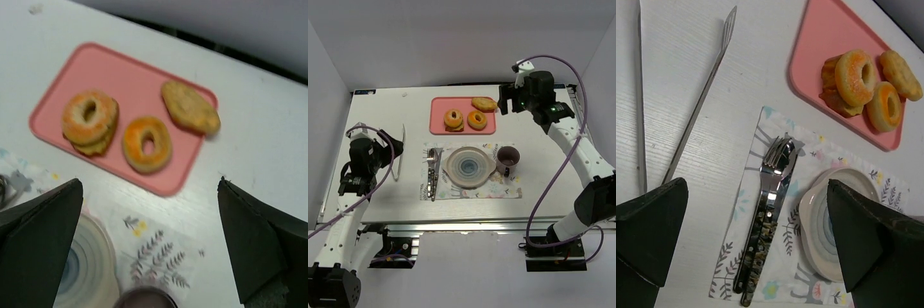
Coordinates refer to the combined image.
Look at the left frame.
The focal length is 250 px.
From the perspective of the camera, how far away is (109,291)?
380 millimetres

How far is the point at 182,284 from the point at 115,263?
0.367 feet

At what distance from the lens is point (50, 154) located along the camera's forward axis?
45.5cm

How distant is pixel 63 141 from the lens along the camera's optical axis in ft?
1.509

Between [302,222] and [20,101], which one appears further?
[20,101]

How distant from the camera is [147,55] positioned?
51.4 cm

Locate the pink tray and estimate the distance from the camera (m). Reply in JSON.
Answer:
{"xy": [129, 73], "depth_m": 0.500}

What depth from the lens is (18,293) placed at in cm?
8.2

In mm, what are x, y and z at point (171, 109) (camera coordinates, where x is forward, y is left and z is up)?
(444, -30, 78)

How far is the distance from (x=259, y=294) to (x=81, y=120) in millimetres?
374

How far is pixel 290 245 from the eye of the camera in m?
0.069

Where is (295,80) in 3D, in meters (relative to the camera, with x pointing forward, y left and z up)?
(0.511, -0.293, 0.152)

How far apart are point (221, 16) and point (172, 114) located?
8.08 inches

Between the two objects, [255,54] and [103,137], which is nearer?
[103,137]

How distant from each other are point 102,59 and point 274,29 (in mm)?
325

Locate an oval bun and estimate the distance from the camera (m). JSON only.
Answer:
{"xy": [190, 106], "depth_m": 0.433}

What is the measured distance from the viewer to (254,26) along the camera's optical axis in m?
0.445

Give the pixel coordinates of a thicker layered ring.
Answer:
[90, 118]

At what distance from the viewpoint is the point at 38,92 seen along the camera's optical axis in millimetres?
493

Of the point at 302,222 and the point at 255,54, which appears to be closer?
the point at 302,222
